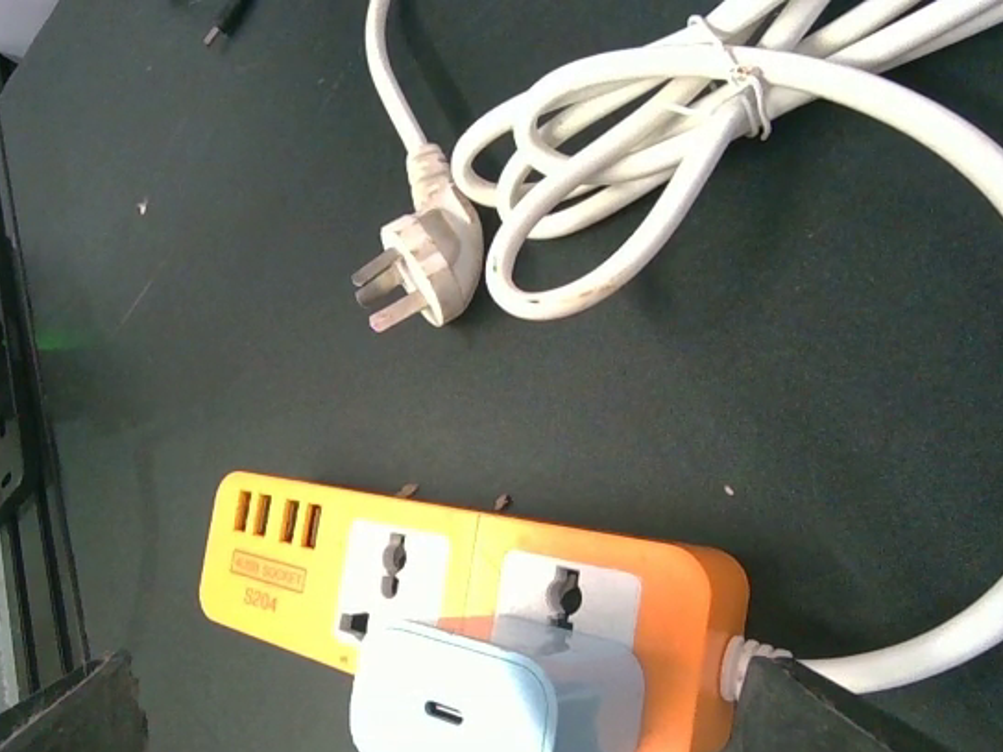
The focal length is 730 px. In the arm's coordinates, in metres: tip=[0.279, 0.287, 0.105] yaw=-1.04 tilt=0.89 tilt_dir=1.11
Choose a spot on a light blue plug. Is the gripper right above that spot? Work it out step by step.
Light blue plug: at (483, 721)
Where the gripper would land: (533, 686)
Offset right in the image ≈ -0.009 m
Offset up in the image ≈ -0.006 m
Image right, in the arm's axes = (cos(yaw), sin(yaw)) = (cos(-1.04), sin(-1.04)) = (0.506, -0.862)
Image up, in the arm's axes = (-sin(yaw), cos(yaw)) = (0.862, 0.506)
Move = offset right × image right + offset up × image up = -0.009 × (0.506, -0.862) + (-0.006) × (0.862, 0.506) = (-0.010, 0.005) m
Target = tip + move = (0.279, 0.287) + (-0.010, 0.005) = (0.269, 0.292) m
Distance to move = √((-0.010)² + 0.005²) = 0.011 m
Lined up (within 0.02 m)? 0.011 < 0.02, so yes
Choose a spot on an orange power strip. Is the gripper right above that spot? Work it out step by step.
Orange power strip: at (446, 557)
Where the gripper would land: (533, 686)
Offset right in the image ≈ -0.043 m
Offset up in the image ≈ 0.027 m
Image right, in the arm's axes = (cos(yaw), sin(yaw)) = (cos(-1.04), sin(-1.04)) = (0.506, -0.862)
Image up, in the arm's axes = (-sin(yaw), cos(yaw)) = (0.862, 0.506)
Move = offset right × image right + offset up × image up = -0.043 × (0.506, -0.862) + 0.027 × (0.862, 0.506) = (0.002, 0.051) m
Target = tip + move = (0.279, 0.287) + (0.002, 0.051) = (0.281, 0.338) m
Distance to move = √(0.002² + 0.051²) = 0.051 m
Lined up (within 0.02 m)? 0.051 ≥ 0.02, so no
